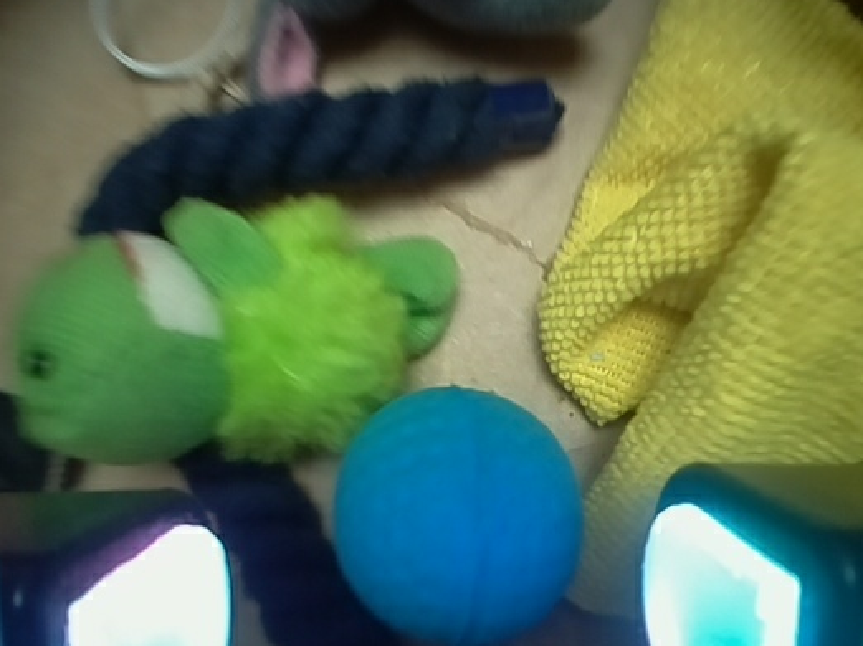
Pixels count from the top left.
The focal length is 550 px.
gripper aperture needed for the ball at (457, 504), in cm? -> 3.6
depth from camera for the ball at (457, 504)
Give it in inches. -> 2.8
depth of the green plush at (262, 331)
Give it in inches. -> 3.4
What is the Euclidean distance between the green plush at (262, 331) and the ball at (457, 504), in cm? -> 4.1
